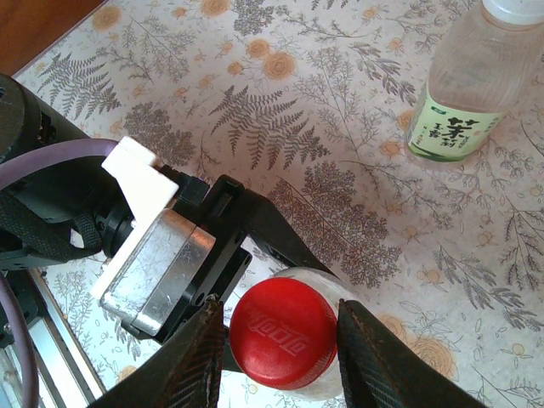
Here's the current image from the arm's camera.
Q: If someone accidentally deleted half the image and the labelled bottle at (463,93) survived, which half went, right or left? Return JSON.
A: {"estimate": "left"}
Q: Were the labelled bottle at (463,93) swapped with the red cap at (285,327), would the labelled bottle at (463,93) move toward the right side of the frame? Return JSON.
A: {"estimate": "no"}
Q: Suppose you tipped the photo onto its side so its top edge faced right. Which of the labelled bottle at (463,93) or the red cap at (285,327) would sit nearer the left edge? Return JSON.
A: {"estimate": "the red cap"}
